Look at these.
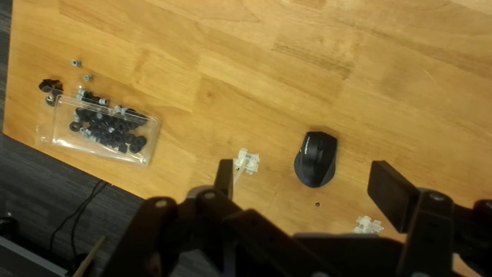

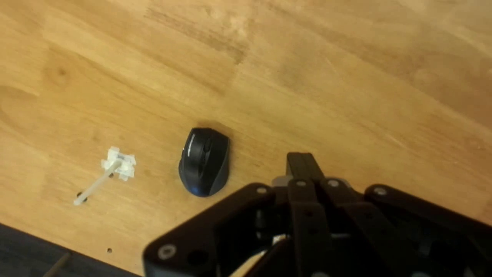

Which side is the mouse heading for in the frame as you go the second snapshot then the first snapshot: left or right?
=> right
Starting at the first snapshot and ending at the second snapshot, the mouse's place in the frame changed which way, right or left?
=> left
